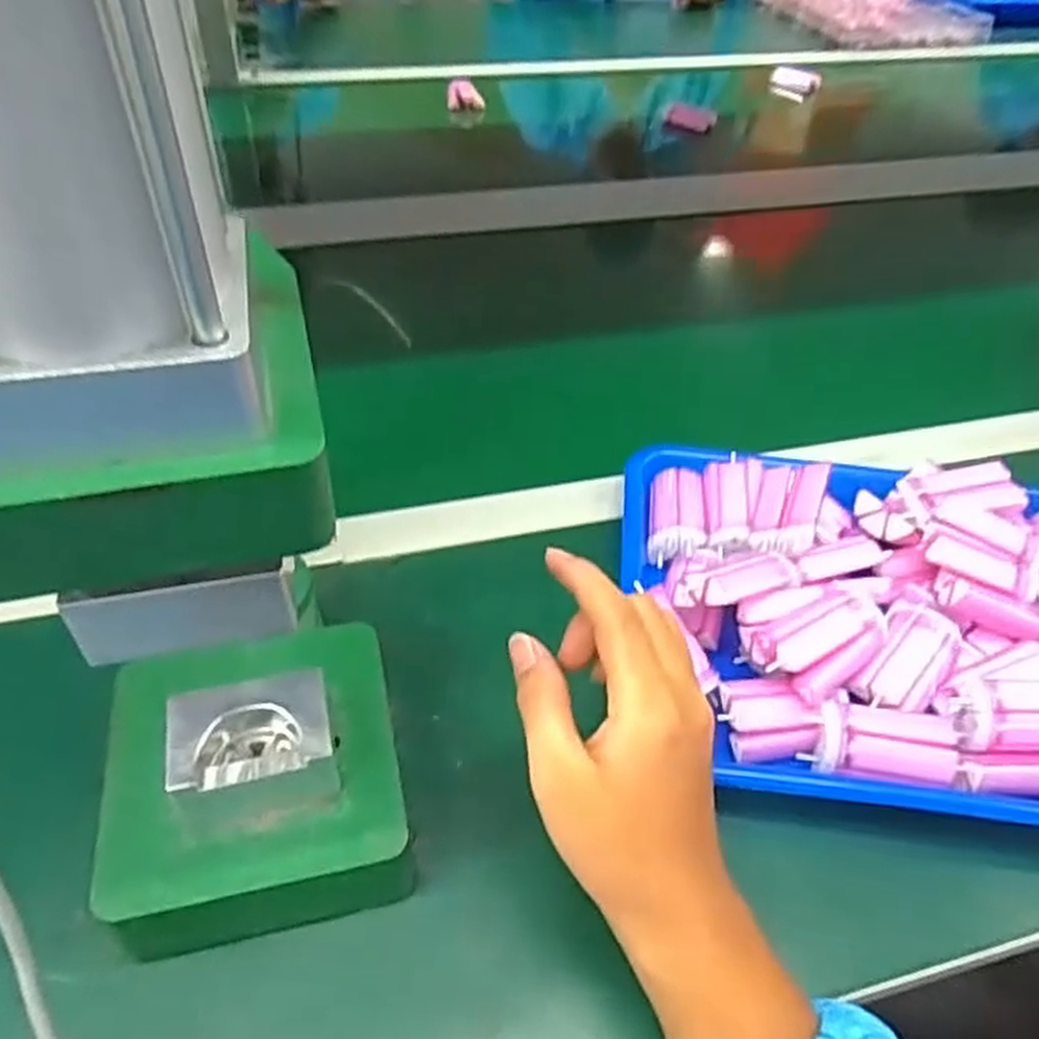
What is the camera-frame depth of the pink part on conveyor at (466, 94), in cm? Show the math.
Edge pixels: (446, 103), (485, 103)
True span across the line of sight ≈ 5.4 cm
Span in the image = 485 - 446 = 39 px
Focal length ≈ 820 px
Depth = focal length * true span / span in the image = 820 * 5.4 / 39 = 113.5 cm
